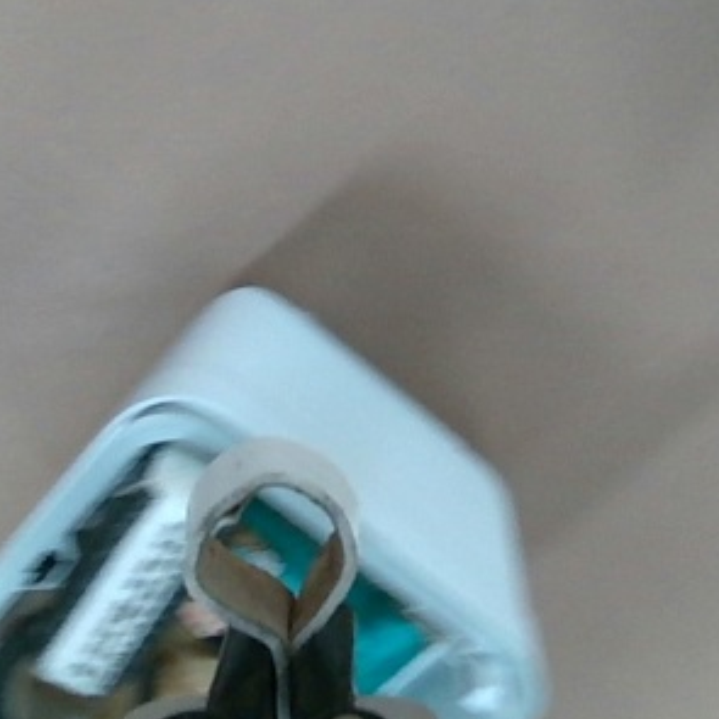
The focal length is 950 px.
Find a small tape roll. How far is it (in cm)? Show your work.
Pixel: (232, 586)
Endpoints: (186, 543), (357, 543)
Size in pixels = 357 - 186 = 171 px
Actual size: about 2.9 cm
Depth = focal length * actual size / size in pixels = 950 * 2.9 / 171 = 16.1 cm
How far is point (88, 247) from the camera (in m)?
0.36
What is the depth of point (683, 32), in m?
0.32
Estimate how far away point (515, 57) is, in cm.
32.5
